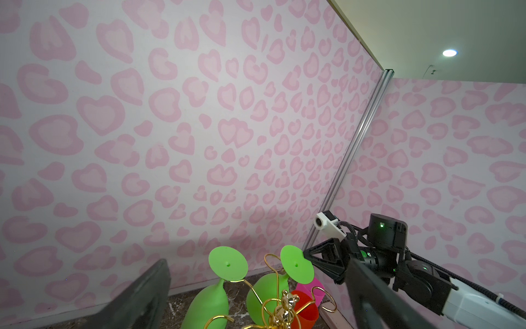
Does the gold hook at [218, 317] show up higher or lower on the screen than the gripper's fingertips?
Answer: Lower.
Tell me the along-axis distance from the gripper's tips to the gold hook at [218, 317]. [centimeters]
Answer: 11.9 centimeters.
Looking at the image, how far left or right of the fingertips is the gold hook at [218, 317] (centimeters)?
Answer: 6.5 centimeters left.
